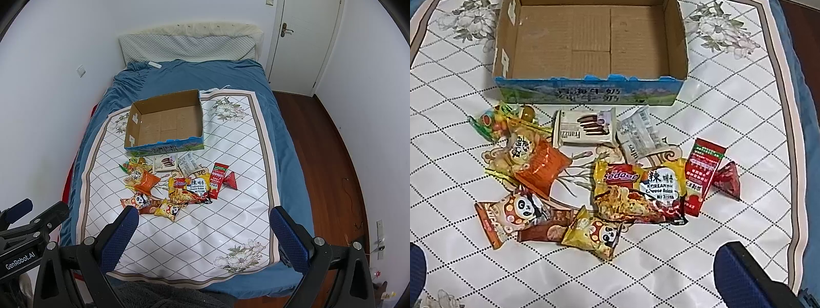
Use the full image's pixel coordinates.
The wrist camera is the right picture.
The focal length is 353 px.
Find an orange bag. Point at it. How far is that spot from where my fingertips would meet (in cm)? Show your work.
Where the fingertips would meet: at (568, 227), depth ≈ 13.1 cm
Orange bag: at (543, 164), depth ≈ 60.2 cm
Ahead = object depth - fingertip depth = 60.2 - 13.1 = 47.1 cm
Right of the fingertips ≈ -4.2 cm
Down from the fingertips ≈ 1.5 cm
Distance = √(ahead² + right² + down²) = √(47.1² + (-4.2)² + 1.5²) = 47.3 cm
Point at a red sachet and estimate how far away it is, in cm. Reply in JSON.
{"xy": [704, 176], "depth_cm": 59.7}
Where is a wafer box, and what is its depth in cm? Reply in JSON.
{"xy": [586, 127], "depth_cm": 65.7}
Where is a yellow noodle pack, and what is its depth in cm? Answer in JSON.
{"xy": [638, 190], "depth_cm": 59.8}
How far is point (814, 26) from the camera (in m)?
1.785
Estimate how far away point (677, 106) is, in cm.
65.2
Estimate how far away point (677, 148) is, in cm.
62.1
